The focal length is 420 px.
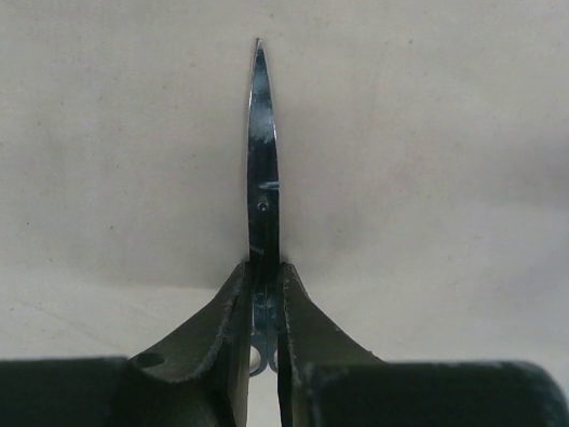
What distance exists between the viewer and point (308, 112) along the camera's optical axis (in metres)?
0.12

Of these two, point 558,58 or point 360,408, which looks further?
point 558,58

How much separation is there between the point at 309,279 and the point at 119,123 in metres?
0.08

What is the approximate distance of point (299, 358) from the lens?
7.3cm

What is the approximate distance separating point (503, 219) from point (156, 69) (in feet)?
0.41

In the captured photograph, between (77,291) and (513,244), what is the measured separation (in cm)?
15.7

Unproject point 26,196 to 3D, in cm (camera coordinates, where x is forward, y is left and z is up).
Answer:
(12.3, 7.6, 0.5)

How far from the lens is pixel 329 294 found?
0.522ft

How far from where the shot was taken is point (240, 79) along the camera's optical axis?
0.11 metres

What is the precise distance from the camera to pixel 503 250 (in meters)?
0.15

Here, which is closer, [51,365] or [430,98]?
[51,365]

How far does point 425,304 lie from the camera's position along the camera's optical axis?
6.61 inches

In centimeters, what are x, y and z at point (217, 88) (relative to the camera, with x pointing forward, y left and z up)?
(11.1, 1.8, 3.3)

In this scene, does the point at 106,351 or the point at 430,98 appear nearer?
the point at 430,98

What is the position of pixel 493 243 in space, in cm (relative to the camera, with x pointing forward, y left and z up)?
(15.3, -7.7, -1.1)

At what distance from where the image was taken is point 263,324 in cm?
16.0

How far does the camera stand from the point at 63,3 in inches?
3.79

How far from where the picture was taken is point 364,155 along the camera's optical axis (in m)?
0.13

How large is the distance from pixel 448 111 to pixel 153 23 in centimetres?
8.4

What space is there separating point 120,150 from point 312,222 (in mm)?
63

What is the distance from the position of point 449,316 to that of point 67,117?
0.16m

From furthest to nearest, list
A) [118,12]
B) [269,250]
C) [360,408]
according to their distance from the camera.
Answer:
1. [269,250]
2. [118,12]
3. [360,408]

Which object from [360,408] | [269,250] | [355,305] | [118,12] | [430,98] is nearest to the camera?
[360,408]
